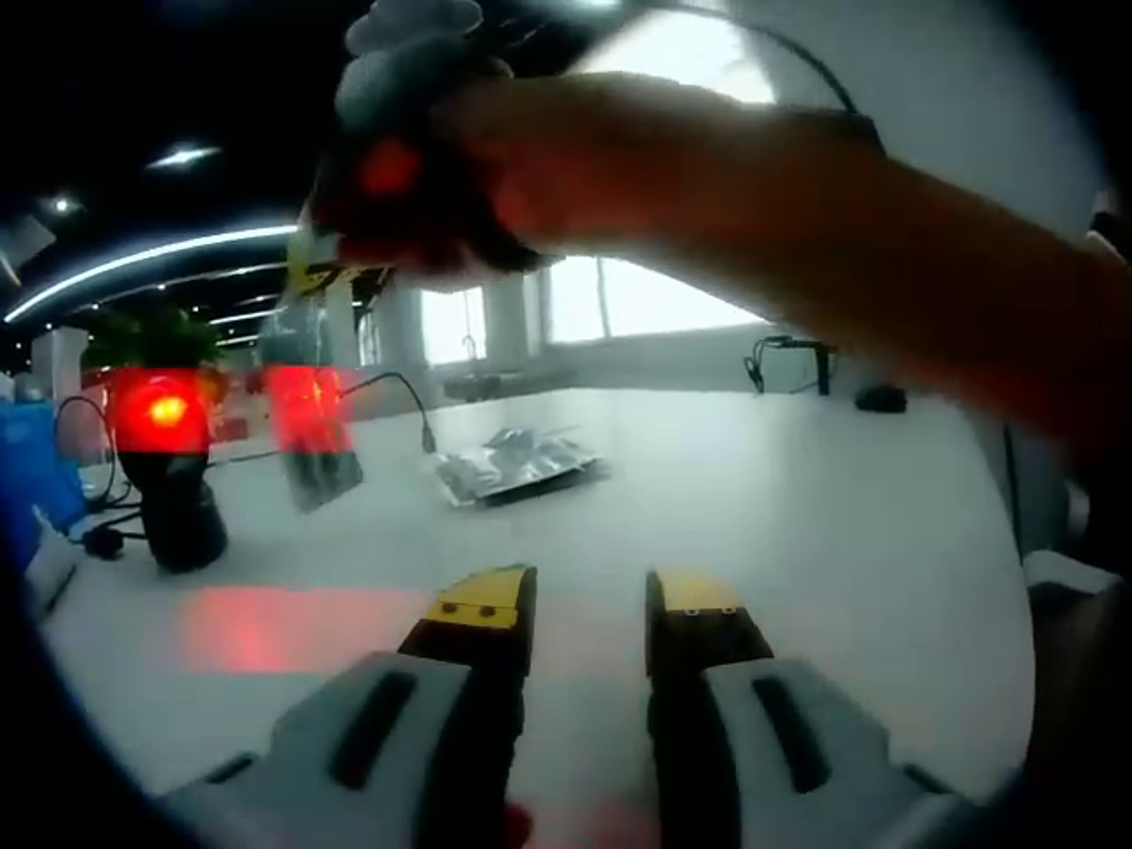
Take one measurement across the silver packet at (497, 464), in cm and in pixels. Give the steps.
Physical span ≈ 15.4 cm
Endpoints: (441, 483), (571, 441)
Span in the image = √((571 - 441)² + (483 - 441)²) = 137 px
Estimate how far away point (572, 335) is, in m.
2.239
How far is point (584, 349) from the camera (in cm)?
212.6
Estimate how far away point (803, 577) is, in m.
0.149
